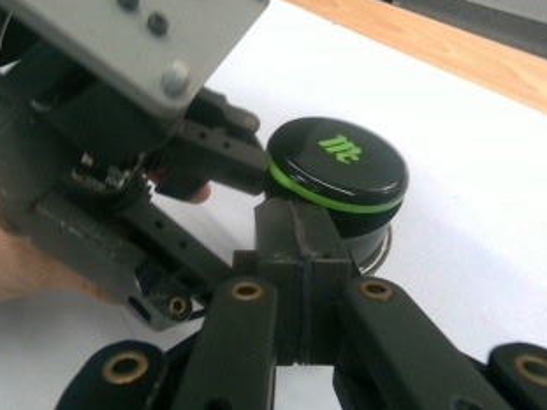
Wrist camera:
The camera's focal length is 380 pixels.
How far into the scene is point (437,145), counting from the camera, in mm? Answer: about 261 millimeters
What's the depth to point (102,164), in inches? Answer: about 3.4 inches
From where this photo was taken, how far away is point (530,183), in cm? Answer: about 23.6 centimeters
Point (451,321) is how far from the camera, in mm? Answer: about 190 millimeters
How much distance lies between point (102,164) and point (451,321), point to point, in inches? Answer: about 6.9 inches
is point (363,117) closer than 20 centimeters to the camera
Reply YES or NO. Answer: NO
